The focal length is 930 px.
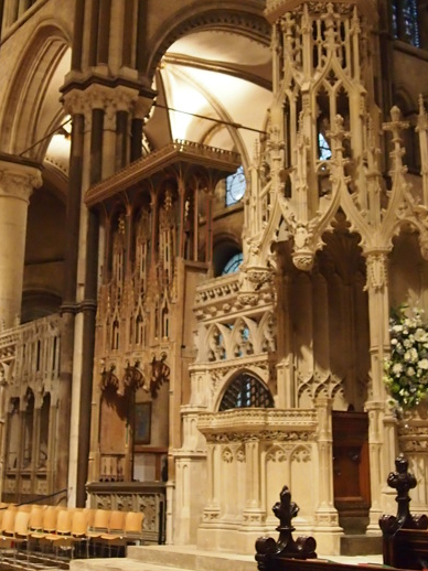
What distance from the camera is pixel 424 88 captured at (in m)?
18.7

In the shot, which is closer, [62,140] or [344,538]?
[344,538]

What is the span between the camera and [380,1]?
1796 centimetres

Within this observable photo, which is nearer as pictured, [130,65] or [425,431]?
[425,431]

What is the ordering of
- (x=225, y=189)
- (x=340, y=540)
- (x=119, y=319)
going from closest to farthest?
(x=340, y=540) → (x=119, y=319) → (x=225, y=189)

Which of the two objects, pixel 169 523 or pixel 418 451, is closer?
pixel 418 451

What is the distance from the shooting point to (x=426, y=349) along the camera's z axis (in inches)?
324

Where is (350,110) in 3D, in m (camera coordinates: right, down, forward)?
(1.35, -1.74, 9.21)

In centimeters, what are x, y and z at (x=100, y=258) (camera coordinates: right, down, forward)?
(-175, -42, 1437)

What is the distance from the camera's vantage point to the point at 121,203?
1375 cm

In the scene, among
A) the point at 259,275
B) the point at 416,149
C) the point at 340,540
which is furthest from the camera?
the point at 416,149

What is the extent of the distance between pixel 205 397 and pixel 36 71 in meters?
9.63

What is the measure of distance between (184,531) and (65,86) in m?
8.07

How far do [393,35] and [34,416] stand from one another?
10234 mm

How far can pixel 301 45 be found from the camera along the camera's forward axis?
9458mm

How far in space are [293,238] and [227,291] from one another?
2701 mm

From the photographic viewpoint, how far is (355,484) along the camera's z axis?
9066mm

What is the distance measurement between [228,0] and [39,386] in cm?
756

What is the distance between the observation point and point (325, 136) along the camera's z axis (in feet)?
29.9

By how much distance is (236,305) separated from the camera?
1084 centimetres

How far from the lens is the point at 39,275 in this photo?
89.3 ft

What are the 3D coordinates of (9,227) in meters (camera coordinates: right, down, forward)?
(-3.99, -1.13, 18.02)

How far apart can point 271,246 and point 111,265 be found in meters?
5.46
